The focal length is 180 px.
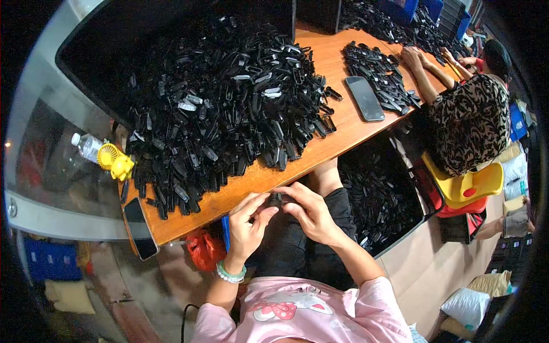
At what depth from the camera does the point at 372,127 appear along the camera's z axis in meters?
0.414

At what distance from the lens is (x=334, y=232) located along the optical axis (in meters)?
0.267

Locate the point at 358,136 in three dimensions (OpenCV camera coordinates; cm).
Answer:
(22.4, -8.7, 41.0)

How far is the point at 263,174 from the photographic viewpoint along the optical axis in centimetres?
39.5

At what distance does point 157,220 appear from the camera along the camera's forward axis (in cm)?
38.1

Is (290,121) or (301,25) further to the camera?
(301,25)

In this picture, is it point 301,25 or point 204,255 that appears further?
point 204,255

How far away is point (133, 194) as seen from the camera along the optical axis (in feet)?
1.295

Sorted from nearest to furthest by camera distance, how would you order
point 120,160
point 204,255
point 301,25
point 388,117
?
1. point 120,160
2. point 388,117
3. point 301,25
4. point 204,255

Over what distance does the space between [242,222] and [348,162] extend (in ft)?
2.183

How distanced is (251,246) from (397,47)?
1026 mm

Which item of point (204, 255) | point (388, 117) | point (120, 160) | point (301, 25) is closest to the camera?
point (120, 160)

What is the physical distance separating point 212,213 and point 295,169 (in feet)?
0.707

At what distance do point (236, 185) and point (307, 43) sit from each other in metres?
0.566

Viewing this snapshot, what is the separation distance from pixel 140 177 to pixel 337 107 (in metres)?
0.585

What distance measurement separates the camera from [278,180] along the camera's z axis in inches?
15.38

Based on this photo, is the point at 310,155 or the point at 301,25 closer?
the point at 310,155

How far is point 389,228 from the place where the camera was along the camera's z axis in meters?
0.642

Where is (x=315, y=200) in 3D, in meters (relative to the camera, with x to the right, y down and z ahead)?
(0.067, 0.047, 0.264)

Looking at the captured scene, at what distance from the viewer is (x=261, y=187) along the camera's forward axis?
1.275ft

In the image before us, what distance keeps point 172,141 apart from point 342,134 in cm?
41.5

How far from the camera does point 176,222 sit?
0.376 meters

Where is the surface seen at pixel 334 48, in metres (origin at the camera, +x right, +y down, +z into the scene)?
(0.240, -0.470, 0.523)
